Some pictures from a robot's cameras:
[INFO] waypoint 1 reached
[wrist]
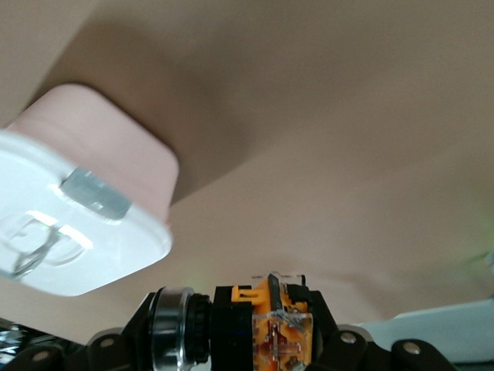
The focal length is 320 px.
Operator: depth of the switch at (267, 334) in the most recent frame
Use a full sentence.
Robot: The camera sees the switch at (267, 334) in the most recent frame at a depth of 125 mm.
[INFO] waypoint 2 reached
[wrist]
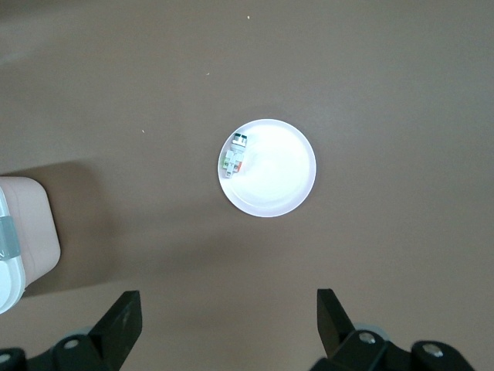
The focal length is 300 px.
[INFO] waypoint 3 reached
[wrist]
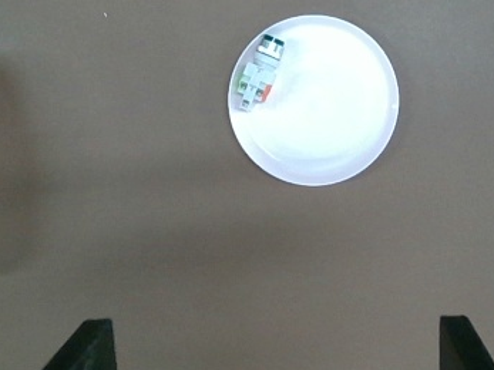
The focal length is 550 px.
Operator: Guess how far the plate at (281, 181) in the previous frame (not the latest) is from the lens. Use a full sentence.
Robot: The plate at (281, 181) in the previous frame (not the latest) appears at a camera distance of 578 mm.
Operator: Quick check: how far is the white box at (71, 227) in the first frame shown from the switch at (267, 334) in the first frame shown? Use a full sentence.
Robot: The white box at (71, 227) in the first frame shown and the switch at (267, 334) in the first frame shown are 326 mm apart.
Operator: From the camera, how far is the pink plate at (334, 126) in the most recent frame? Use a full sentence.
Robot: The pink plate at (334, 126) in the most recent frame sits 600 mm from the camera.
